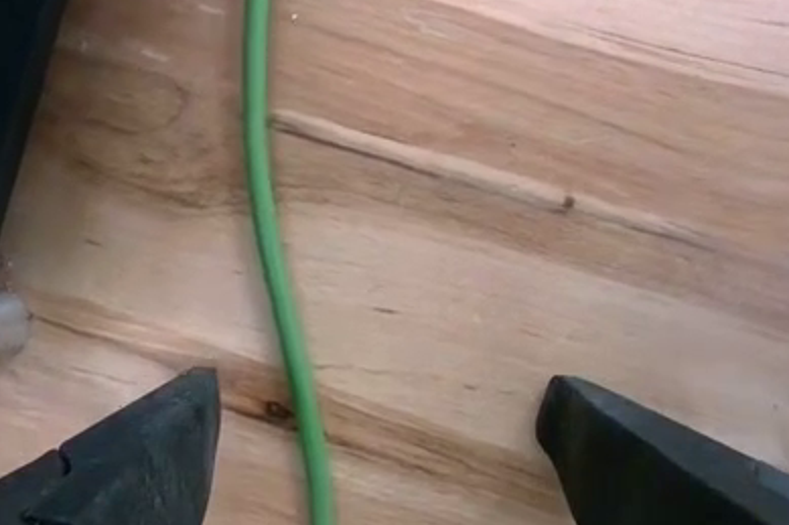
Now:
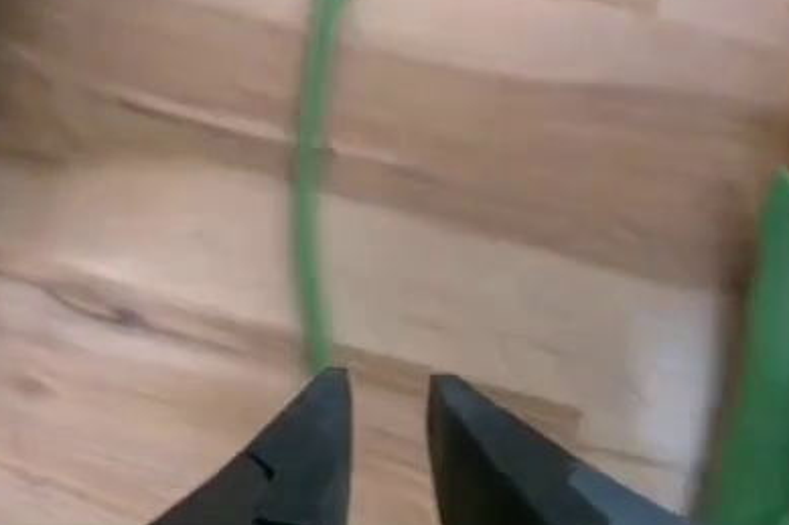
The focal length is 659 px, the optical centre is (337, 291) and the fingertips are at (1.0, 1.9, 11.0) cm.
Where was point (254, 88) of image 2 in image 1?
[464, 111]
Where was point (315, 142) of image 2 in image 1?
[545, 190]
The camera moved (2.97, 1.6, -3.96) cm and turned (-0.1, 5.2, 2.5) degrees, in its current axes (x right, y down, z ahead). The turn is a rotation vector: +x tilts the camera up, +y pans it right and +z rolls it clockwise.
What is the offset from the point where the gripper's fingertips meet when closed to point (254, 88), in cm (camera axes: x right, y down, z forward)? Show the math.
Same point in image 1: (464, 111)
Lens distortion: small
With the camera's turn undone = (464, 111) rotated by (0.1, -5.2, -2.5) degrees = (395, 108)
Shift in x = 395 − 254 = 141 px
Pixels from centre = 395 − 337 = 58 px
Depth = (focal length × move right − pixels from centre × move ahead) / shift = (659 × 2.97 − 58 × (-3.96)) / 141 = (1957.23 − (-229.68)) / 141 = 2186.91 / 141 = 15.5 cm
Right of the camera = (x − centre x) × depth / focal length = (254 − 337) × 15.5 / 659 = -2.0 cm
Down from the camera = (y − centre y) × depth / focal length = (88 − 291) × 15.5 / 659 = -4.8 cm
From the fingertips = (right, down, depth) − fingertips = (-2.0, -4.8, 15.5) − (1.0, 1.9, 11.0) = (-3.0, -6.7, 4.5) cm
Is that point where the fingertips would close? no
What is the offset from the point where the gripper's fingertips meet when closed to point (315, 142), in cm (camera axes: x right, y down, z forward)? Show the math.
Same point in image 1: (545, 190)
Lens distortion: small
With the camera's turn undone = (545, 190) rotated by (0.1, -5.2, -2.5) degrees = (476, 184)
Shift in x = 476 − 315 = 161 px
Pixels from centre = 476 − 337 = 139 px
Depth = (focal length × move right − pixels from centre × move ahead) / shift = (659 × 2.97 − 139 × (-3.96)) / 161 = (1957.23 − (-550.44)) / 161 = 2507.67 / 161 = 15.6 cm
Right of the camera = (x − centre x) × depth / focal length = (315 − 337) × 15.6 / 659 = -0.5 cm
Down from the camera = (y − centre y) × depth / focal length = (142 − 291) × 15.6 / 659 = -3.5 cm
From the fingertips = (right, down, depth) − fingertips = (-0.5, -3.5, 15.6) − (1.0, 1.9, 11.0) = (-1.5, -5.4, 4.6) cm
Is that point where the fingertips would close? no
